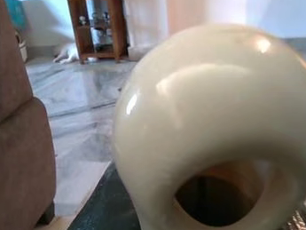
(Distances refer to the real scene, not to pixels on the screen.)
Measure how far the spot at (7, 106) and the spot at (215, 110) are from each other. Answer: The segment joining the spot at (7, 106) and the spot at (215, 110) has a length of 0.937 meters.
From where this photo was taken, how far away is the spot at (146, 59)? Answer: The picture puts the spot at (146, 59) at a depth of 0.077 meters.
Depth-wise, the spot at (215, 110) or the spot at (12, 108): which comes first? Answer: Between the spot at (215, 110) and the spot at (12, 108), the one closer to the camera is the spot at (215, 110).
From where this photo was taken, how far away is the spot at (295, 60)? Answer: The z-distance from the camera to the spot at (295, 60) is 0.074 meters.
